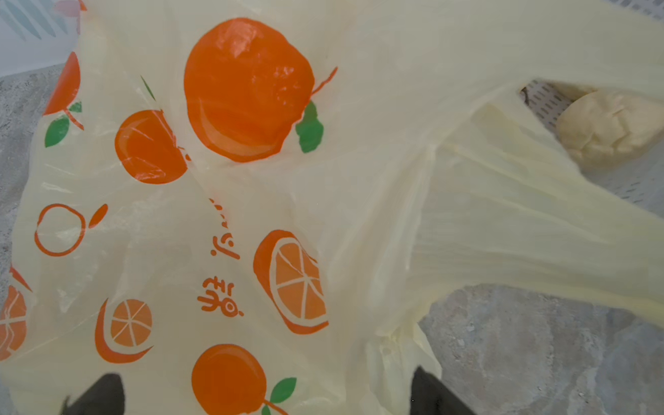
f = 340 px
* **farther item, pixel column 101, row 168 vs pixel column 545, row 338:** Pixel column 545, row 338
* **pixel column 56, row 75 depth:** 35.1 cm
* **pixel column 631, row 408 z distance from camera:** 33.3 cm
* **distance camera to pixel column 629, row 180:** 36.4 cm
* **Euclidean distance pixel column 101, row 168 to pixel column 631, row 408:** 43.5 cm
